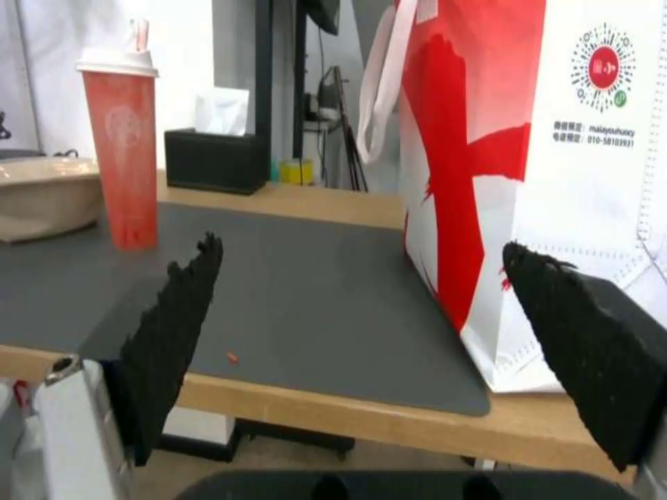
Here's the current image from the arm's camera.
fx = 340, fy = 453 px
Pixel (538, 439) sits 0.255 metres from the camera.
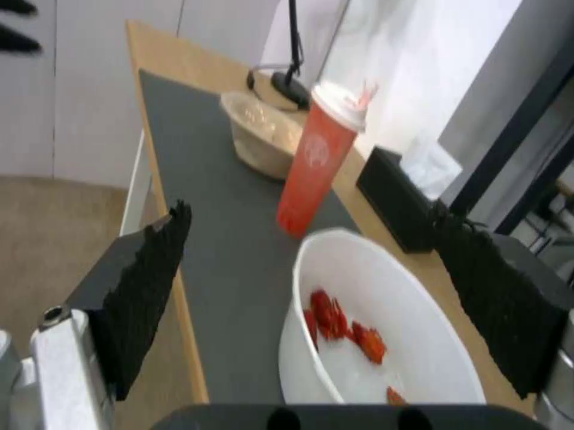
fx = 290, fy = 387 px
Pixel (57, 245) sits 1.101 metres from the camera.
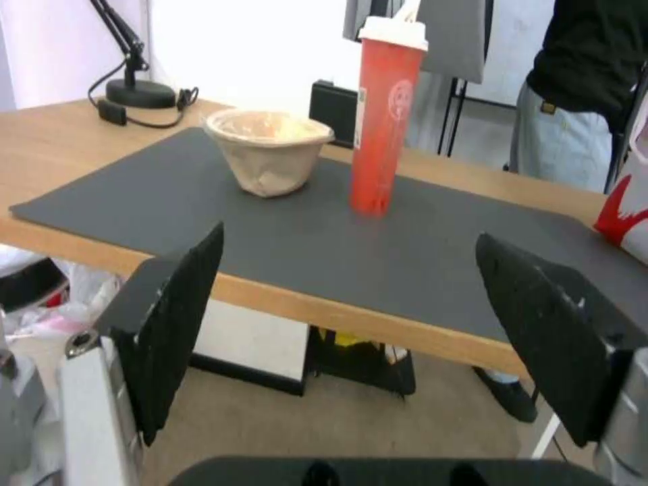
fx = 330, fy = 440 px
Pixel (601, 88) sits 1.097 metres from the camera.
